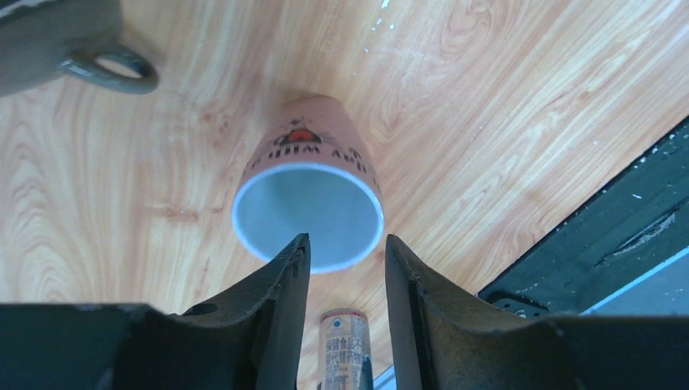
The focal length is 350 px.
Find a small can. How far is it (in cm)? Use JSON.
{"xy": [345, 349], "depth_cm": 32.7}
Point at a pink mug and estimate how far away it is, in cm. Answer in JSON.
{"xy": [302, 150], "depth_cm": 14.3}
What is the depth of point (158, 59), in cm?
19.5
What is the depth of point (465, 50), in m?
0.197
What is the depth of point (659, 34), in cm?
19.4
